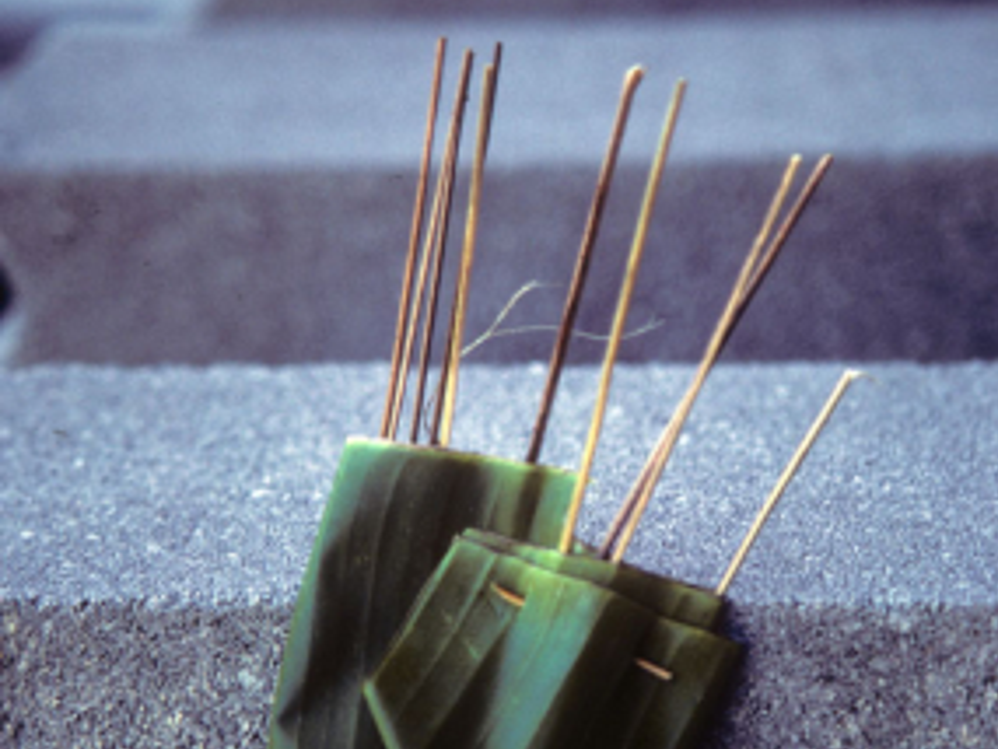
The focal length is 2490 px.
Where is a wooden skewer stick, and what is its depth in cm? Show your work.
Location: (621, 313)
Endpoints: (562, 551), (681, 82)
Apparent size = sqrt((681 - 562)^2 + (551 - 82)^2) = 484 px
Actual size: about 10.9 cm
Depth = focal length * actual size / apparent size = 2490 * 10.9 / 484 = 56.1 cm
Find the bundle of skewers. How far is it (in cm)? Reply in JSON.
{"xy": [477, 666], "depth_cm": 58.4}
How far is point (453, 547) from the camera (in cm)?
58.9
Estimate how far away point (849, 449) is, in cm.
70.1
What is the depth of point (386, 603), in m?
0.602
